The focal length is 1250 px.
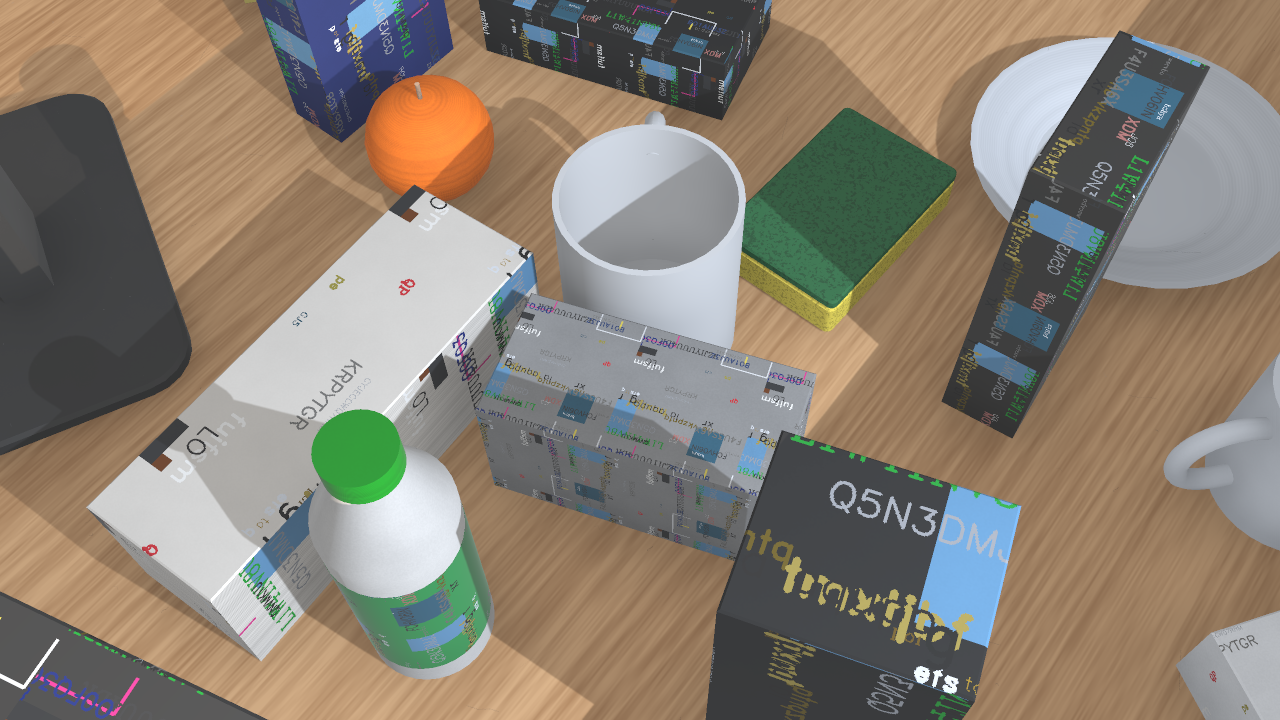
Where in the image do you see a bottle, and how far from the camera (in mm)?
(399,546), 445 mm

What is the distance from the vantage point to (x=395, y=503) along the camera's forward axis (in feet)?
1.432

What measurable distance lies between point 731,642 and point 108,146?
1.659 feet

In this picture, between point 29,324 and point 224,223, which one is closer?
point 29,324

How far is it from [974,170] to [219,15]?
1.525 ft

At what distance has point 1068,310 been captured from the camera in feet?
1.688

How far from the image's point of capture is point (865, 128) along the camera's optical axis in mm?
676

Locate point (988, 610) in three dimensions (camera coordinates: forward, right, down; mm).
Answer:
(357, 100, 72)

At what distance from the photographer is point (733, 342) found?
639mm

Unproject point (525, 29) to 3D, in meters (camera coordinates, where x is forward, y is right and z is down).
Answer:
(0.721, -0.066, -0.191)

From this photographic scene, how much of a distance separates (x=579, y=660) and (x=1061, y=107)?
0.416 metres

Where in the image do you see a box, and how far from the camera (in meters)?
(637,423), 0.530 meters

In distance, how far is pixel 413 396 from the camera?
551 millimetres

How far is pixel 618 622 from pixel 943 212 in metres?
0.290

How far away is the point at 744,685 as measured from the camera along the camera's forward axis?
1.329 ft

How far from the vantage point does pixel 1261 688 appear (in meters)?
0.498

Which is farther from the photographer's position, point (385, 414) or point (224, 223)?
point (224, 223)

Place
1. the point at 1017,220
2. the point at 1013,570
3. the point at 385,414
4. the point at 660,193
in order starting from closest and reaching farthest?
the point at 1017,220, the point at 385,414, the point at 1013,570, the point at 660,193

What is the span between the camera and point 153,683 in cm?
24.8
